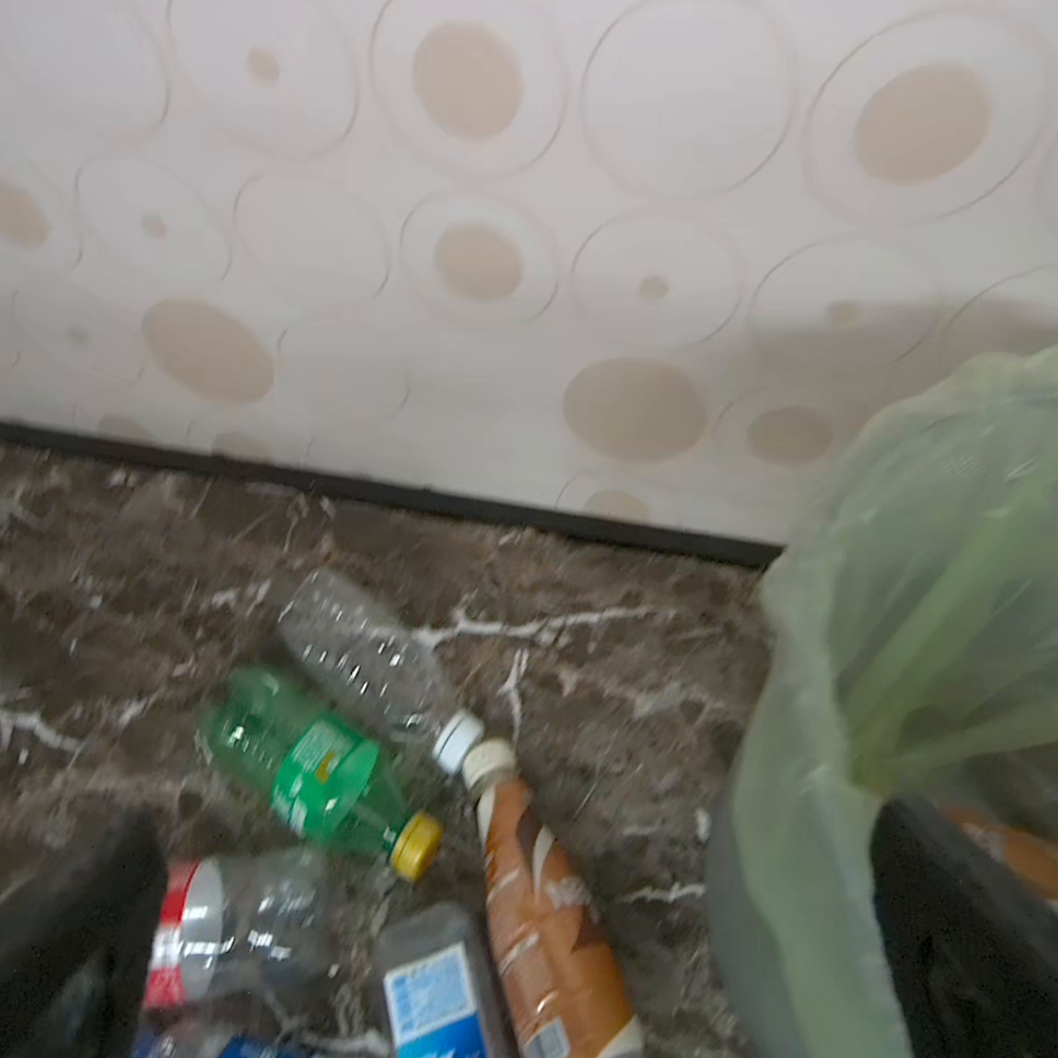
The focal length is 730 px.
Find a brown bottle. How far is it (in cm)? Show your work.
Location: (572, 1014)
Edges: (489, 931), (590, 899)
Size in the image = √((590 - 489)² + (931 - 899)²) = 106 px
Physical size ≈ 5.5 cm
Distance from the camera = focal length · physical size / size in the image = 730 · 5.5 / 106 = 37.9 cm
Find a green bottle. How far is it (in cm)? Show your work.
Location: (273, 737)
Edges: (220, 705), (432, 856)
Size in the image = √((432 - 220)² + (856 - 705)²) = 260 px
Physical size ≈ 15.3 cm
Distance from the camera = focal length · physical size / size in the image = 730 · 15.3 / 260 = 43.0 cm
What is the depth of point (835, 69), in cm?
34.0
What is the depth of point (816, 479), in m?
0.55
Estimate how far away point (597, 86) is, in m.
0.37
